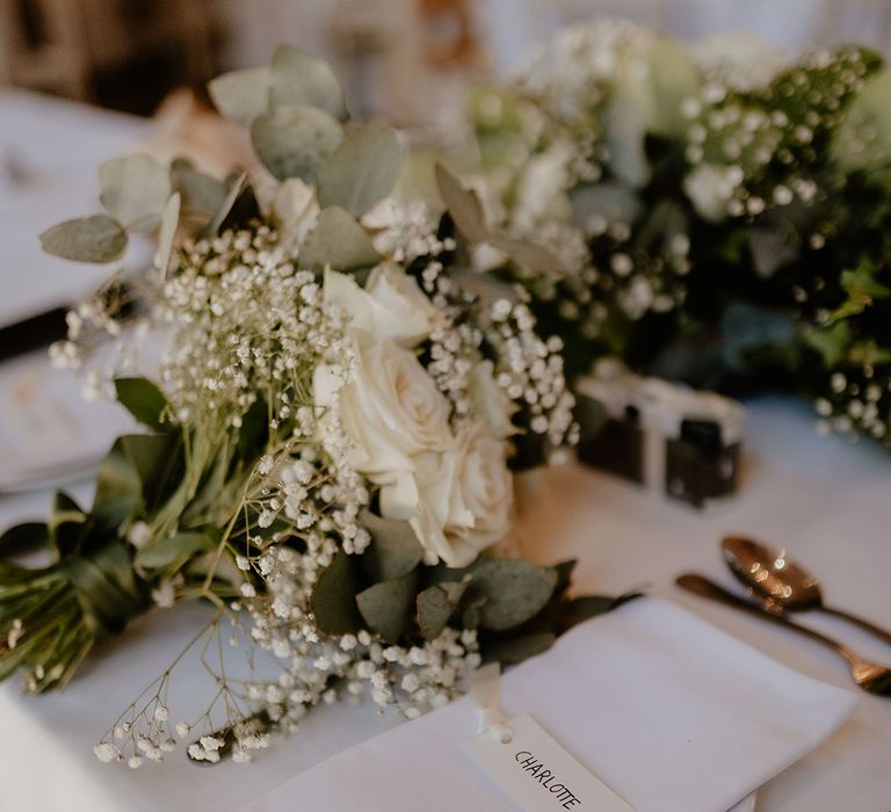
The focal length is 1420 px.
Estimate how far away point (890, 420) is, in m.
0.840
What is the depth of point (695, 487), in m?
0.840
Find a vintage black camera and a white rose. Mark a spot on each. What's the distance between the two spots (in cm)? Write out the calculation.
Vintage black camera: pixel (659, 433), depth ≈ 84.8 cm
White rose: pixel (385, 410), depth ≈ 65.4 cm
Offset in the image plane ≈ 15.6 cm
Depth offset = 84.8 − 65.4 = 19.4 cm
Distance = √(offset in the image plane² + depth offset²) = √(15.6² + 19.4²) = 24.9 cm
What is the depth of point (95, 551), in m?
0.729
